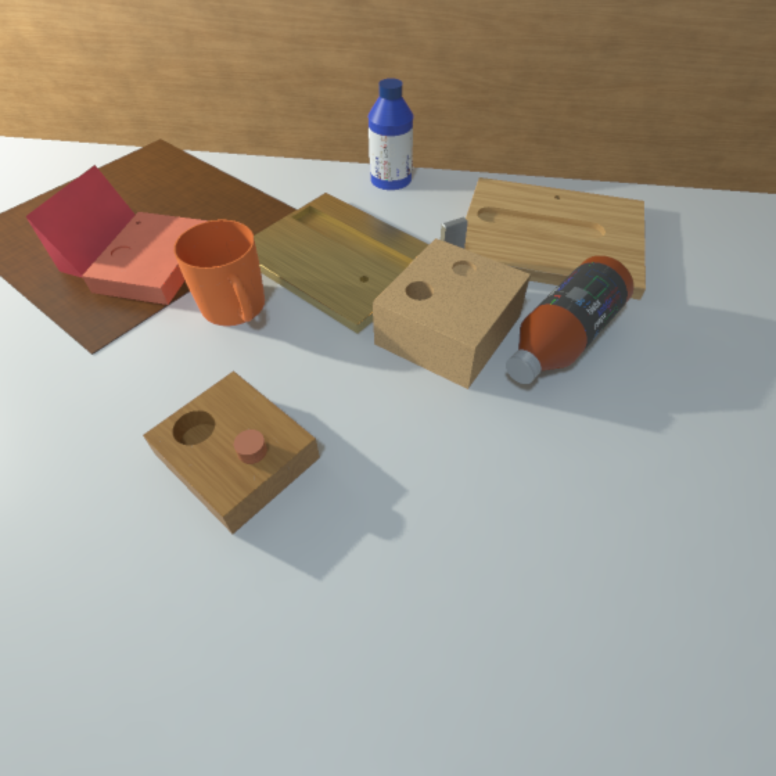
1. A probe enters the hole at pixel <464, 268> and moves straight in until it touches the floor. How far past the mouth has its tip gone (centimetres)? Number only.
0.5
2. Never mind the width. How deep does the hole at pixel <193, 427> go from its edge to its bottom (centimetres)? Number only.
2.1
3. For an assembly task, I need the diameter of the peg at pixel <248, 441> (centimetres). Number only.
2.4
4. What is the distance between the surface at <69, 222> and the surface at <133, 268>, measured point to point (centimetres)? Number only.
10.0
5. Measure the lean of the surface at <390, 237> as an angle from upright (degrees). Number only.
89
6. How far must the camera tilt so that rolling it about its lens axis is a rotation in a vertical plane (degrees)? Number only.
52
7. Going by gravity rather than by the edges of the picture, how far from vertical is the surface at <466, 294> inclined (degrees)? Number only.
90
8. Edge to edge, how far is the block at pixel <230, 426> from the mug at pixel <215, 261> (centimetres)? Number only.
6.9
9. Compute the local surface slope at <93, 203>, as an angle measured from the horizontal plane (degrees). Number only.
64
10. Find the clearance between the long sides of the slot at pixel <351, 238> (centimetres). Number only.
3.4
